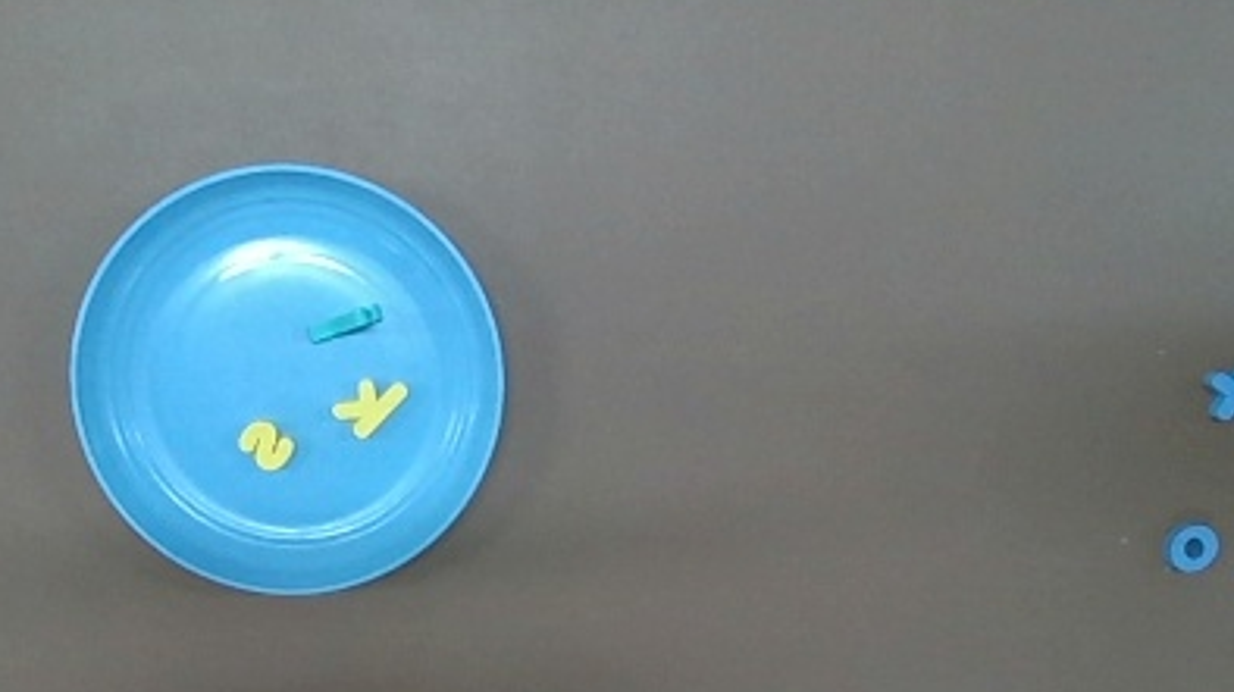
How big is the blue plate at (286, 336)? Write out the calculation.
True span ≈ 19.6 cm
Edge pixels: (73, 380), (502, 380)
Span in the image = 502 − 73 = 429 px
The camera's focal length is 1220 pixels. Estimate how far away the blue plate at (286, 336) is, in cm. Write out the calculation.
Distance = focal length × true span ÷ span in the image = 1220 × 19.6 ÷ 429 = 55.7 cm
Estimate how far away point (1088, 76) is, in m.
0.568
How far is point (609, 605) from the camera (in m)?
0.610
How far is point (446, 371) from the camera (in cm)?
57.1
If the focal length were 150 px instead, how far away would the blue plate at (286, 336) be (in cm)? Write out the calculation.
Distance = focal length × true span ÷ span in the image = 150 × 19.6 ÷ 429 = 6.9 cm
